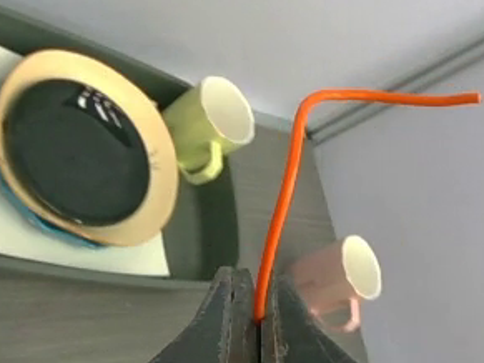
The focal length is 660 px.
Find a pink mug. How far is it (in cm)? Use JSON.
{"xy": [340, 275], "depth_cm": 79.2}
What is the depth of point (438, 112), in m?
0.986
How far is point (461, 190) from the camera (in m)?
0.947
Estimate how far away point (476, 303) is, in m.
0.910
